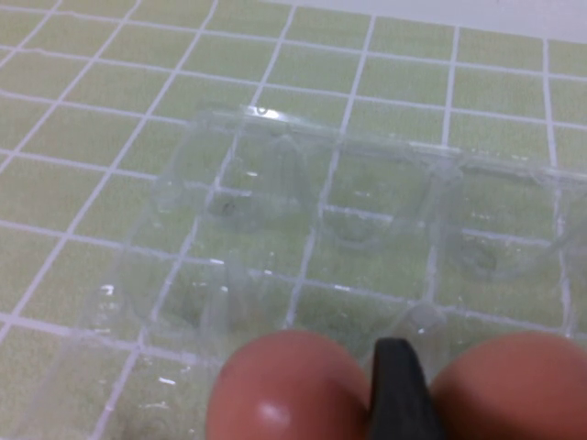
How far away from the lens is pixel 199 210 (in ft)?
0.814

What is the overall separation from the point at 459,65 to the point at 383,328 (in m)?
0.193

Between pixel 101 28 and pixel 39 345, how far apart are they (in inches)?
8.81

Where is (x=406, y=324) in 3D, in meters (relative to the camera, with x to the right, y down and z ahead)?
(0.043, 0.035, 0.210)

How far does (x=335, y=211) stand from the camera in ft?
0.816

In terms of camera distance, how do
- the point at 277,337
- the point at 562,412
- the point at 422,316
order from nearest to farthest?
the point at 562,412 < the point at 277,337 < the point at 422,316

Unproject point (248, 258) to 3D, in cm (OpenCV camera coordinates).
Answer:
(-1.8, 1.1, 23.0)

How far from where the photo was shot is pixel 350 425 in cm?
11.8

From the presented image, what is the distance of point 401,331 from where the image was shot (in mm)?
208

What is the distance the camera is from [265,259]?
230mm

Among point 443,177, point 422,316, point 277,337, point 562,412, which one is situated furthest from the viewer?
point 443,177

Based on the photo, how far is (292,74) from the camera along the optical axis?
0.321 m

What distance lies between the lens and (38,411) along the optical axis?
187 millimetres

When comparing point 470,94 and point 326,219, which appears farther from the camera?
point 470,94

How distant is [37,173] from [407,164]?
6.91 inches

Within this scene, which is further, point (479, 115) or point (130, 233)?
point (479, 115)

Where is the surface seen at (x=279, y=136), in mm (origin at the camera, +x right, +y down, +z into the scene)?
(-6, -49, 284)

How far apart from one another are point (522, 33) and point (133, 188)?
24.7cm

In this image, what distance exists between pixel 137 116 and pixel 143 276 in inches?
4.17

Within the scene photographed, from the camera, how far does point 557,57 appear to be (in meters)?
0.336

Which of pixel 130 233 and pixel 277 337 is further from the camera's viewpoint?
pixel 130 233

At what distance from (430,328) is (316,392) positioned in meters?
0.099

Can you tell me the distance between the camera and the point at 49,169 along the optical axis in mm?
264
